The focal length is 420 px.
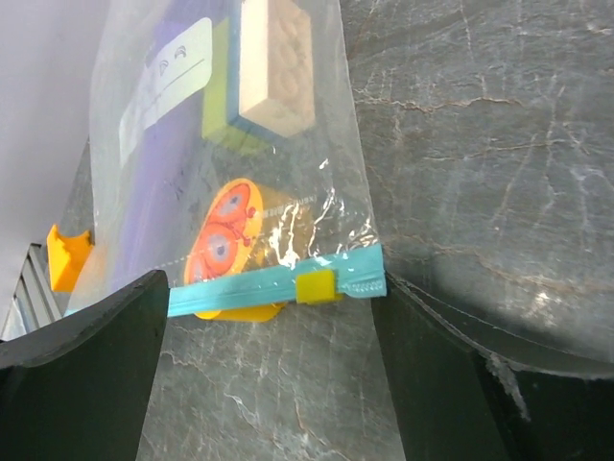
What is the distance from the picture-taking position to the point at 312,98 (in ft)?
0.649

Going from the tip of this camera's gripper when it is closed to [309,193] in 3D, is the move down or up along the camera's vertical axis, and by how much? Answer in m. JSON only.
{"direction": "up", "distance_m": 0.031}

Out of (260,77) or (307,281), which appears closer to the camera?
(307,281)

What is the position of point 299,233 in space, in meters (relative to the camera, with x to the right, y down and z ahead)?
(-0.003, 0.001, 0.149)

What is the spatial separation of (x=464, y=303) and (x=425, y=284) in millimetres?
14

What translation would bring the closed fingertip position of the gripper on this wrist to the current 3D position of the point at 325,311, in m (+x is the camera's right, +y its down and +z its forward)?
(0.021, 0.016, 0.022)

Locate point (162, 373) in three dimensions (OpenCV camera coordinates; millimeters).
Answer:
(-87, 86, 243)

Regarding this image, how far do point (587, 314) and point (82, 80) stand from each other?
0.537 meters

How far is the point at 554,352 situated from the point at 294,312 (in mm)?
115

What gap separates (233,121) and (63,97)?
393 millimetres

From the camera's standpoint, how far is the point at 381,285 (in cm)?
12.7

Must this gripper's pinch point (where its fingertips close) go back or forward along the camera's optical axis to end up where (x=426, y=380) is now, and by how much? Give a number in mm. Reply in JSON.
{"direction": "back", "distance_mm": 50}

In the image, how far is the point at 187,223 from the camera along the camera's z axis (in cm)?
19.7

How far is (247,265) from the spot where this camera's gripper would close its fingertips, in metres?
0.016

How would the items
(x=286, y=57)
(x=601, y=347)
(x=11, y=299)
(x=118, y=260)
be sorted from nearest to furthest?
1. (x=601, y=347)
2. (x=286, y=57)
3. (x=118, y=260)
4. (x=11, y=299)

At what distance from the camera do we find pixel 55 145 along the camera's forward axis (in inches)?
18.95

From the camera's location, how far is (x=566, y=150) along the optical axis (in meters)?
0.125

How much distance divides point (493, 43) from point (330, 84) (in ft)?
0.232

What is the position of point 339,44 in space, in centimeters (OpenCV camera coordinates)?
(1.5, -8.6, 19.5)

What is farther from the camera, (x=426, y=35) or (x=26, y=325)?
(x=26, y=325)

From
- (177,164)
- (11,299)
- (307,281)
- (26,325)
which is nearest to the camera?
(307,281)

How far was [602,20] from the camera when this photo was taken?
126mm

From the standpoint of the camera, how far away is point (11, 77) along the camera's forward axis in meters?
0.431

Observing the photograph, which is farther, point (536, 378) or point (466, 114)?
point (466, 114)

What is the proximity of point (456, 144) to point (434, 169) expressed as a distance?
11 millimetres

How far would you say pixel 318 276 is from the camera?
137mm

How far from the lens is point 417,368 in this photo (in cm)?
10.5
